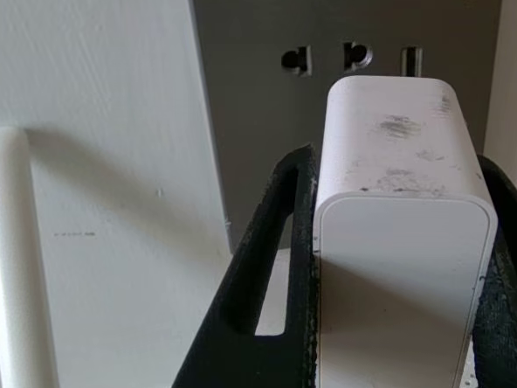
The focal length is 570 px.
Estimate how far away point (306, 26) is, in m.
0.16
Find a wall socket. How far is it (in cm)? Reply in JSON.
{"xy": [291, 102], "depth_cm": 16.7}
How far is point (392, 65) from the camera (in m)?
0.17
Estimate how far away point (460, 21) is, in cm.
16.4
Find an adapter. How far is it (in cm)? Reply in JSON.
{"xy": [403, 252], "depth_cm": 9.6}
